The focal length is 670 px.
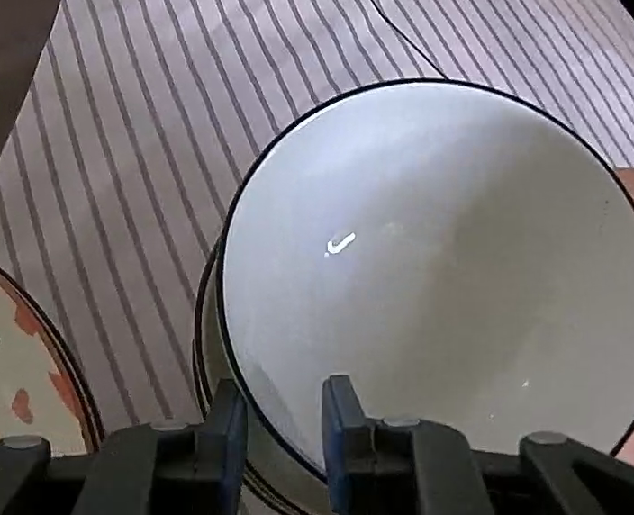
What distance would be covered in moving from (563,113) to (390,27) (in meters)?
0.11

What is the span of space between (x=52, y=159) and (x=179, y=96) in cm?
6.7

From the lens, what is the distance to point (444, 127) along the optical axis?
0.19 metres

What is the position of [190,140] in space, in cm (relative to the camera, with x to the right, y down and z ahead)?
(-5.7, -5.3, 29.5)

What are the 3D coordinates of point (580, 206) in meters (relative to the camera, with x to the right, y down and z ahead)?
(0.078, -0.015, 0.187)

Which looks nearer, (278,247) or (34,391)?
(278,247)

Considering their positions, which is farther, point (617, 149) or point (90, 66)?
point (617, 149)

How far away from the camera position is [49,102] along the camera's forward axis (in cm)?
28.5

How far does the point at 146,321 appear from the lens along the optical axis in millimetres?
259

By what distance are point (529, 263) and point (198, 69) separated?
0.19 meters

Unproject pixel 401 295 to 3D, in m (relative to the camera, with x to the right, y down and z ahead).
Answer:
(0.026, 0.012, 0.204)

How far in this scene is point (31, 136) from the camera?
276 millimetres

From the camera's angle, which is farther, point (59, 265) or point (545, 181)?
point (59, 265)

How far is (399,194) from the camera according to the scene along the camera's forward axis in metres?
0.20

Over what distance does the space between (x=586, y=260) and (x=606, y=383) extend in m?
0.04

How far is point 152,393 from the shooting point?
24.9 centimetres

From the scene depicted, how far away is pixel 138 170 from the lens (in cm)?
28.4

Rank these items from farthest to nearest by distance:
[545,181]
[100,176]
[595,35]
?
1. [595,35]
2. [100,176]
3. [545,181]

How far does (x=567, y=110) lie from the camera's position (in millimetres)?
361

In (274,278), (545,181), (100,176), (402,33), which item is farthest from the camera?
(402,33)

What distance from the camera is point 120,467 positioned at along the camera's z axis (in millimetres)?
85

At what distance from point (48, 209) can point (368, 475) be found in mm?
213

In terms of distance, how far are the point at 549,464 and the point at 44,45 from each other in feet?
0.98
